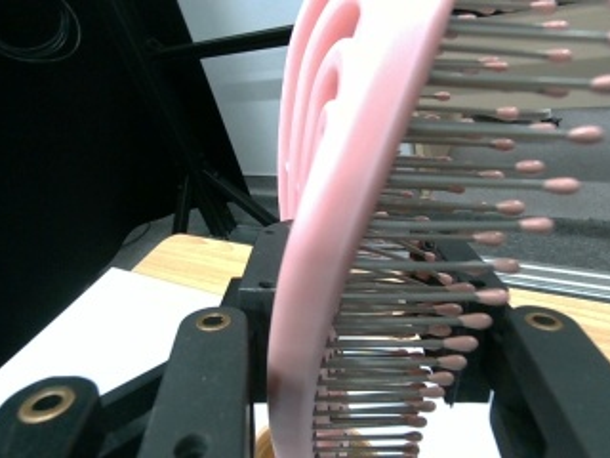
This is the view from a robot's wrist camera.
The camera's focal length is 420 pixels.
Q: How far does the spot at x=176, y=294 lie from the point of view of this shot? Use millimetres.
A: 466 millimetres
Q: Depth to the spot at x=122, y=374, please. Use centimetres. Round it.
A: 39 centimetres
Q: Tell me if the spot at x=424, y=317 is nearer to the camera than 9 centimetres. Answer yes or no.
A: Yes
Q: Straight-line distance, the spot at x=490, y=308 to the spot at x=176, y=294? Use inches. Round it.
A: 17 inches
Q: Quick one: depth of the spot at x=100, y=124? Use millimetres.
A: 1335 millimetres
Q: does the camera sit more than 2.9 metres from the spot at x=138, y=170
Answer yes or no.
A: No
